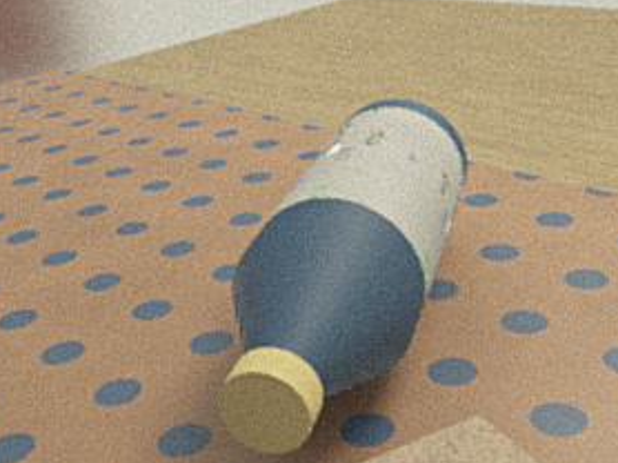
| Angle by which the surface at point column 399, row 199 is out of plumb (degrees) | 49 deg |
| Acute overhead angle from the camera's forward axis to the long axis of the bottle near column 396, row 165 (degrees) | 19 deg |
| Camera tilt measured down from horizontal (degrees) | 24 deg |
